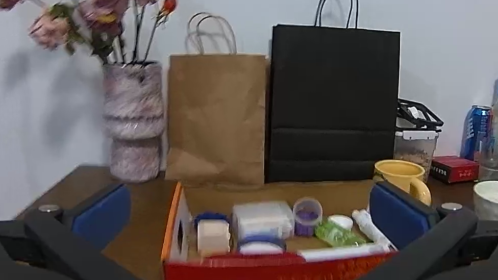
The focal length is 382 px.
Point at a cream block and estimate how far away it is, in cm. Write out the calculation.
Position in the image: (214, 236)
Edges: (196, 238), (230, 237)
Size in pixels = sqrt((230 - 196)^2 + (238 - 237)^2) = 34 px
Physical size ≈ 4.5 cm
Distance = focal length * physical size / size in pixels = 382 * 4.5 / 34 = 50.6 cm
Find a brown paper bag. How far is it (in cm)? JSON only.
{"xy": [216, 117], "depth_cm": 77.0}
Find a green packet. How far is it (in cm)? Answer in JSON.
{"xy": [337, 234], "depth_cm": 49.9}
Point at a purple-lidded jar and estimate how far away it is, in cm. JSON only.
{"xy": [309, 214], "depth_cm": 55.2}
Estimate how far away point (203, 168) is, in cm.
76.5
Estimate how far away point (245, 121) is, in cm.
76.2
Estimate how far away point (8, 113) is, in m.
0.837
